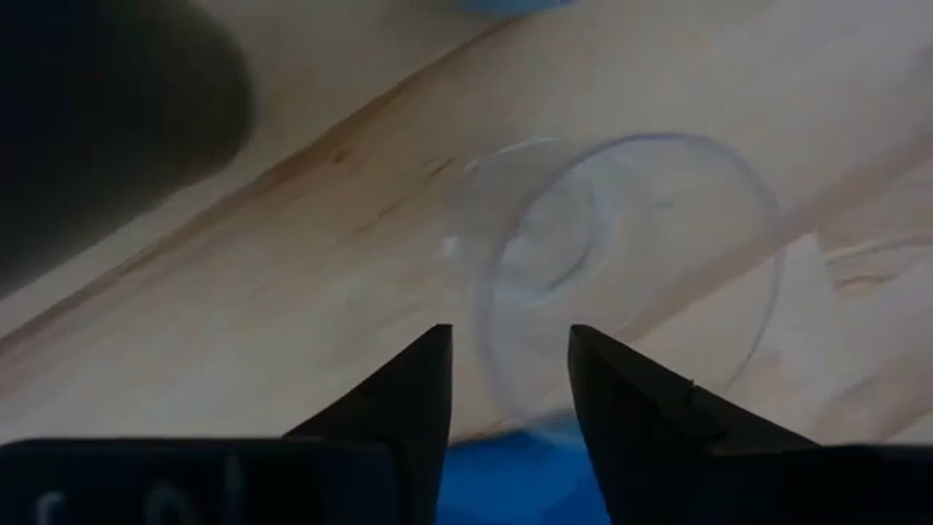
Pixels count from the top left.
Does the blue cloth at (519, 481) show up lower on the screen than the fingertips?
Yes.
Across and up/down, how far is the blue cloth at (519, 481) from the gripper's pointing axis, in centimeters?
1.3 cm to the right, 11.3 cm down.
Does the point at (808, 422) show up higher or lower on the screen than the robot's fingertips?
Lower.
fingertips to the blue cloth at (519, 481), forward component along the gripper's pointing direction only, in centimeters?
Approx. 7.5 cm.
